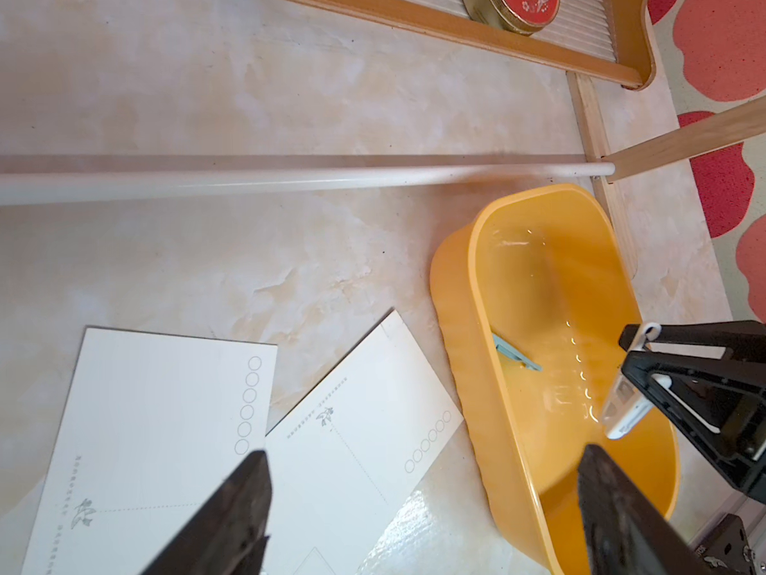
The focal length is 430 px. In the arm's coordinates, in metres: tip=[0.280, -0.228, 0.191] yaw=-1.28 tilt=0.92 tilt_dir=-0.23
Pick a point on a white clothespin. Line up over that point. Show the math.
White clothespin: pixel (627, 413)
Going straight down, the gripper lands at: (242, 406)
Gap right in the image ≈ 0.188 m
Gap up in the image ≈ -0.006 m
Image right, in the arm's axes = (cos(yaw), sin(yaw)) = (cos(-1.28), sin(-1.28)) = (0.287, -0.958)
Image up, in the arm's axes = (-sin(yaw), cos(yaw)) = (0.958, 0.287)
Move = gap right × image right + gap up × image up = 0.188 × (0.287, -0.958) + (-0.006) × (0.958, 0.287) = (0.048, -0.182) m
New position = tip + move = (0.280, -0.228) + (0.048, -0.182) = (0.328, -0.410) m
Distance to move = √(0.048² + (-0.182)²) = 0.188 m
Lined up before the move (within 0.02 m)? 0.188 ≥ 0.02, so no
